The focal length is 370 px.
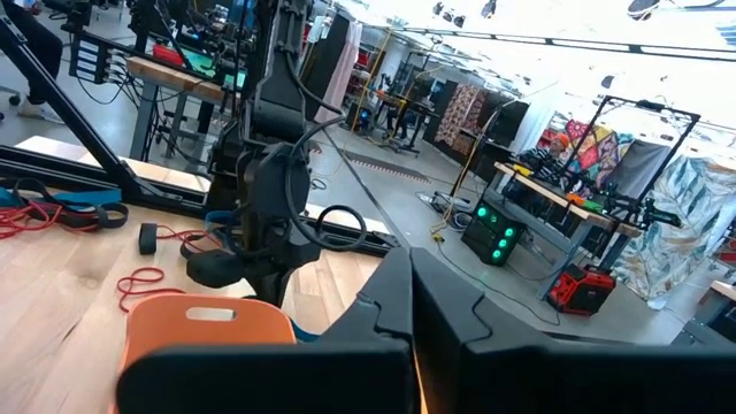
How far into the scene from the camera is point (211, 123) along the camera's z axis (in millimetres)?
3340

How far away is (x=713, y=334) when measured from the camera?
230.1 cm

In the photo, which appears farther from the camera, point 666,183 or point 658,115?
point 666,183

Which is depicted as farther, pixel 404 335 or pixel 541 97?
pixel 541 97

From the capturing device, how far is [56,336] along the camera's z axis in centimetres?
35.6

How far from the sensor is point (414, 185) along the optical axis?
5014 millimetres

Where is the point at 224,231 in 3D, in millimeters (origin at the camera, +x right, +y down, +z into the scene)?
(-236, 43, 618)

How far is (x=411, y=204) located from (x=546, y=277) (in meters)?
1.632

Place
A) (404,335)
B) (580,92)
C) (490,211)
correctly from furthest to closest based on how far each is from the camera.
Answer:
(580,92) → (490,211) → (404,335)

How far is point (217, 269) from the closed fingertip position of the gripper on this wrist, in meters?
0.343

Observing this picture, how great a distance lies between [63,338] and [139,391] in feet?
1.420

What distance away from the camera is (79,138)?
0.554 m

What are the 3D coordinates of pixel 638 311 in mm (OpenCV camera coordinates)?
(2837, 1103, 3867)

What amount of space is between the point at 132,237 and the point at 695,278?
5196 mm

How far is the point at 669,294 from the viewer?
4.081 metres

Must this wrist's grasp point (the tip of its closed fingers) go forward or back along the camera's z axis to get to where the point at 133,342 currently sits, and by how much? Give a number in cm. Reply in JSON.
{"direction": "forward", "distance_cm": 21.9}

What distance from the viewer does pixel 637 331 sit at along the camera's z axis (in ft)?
11.019

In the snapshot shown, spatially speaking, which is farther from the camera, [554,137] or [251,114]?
[554,137]

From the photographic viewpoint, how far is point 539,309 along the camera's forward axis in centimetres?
301.6

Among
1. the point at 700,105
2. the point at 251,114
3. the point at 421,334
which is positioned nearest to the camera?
the point at 421,334

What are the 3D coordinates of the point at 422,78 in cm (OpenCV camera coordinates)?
(80.8, -184.5, 543.7)

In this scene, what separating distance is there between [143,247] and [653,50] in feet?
17.477

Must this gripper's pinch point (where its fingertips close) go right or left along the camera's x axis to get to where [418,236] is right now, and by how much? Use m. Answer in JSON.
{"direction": "right", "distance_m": 0.458}

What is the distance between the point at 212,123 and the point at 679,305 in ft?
16.939

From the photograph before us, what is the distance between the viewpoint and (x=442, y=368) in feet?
0.231

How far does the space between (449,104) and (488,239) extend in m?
2.603

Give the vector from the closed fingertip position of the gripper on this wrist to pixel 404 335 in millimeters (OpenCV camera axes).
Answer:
(-4, 3, -48)
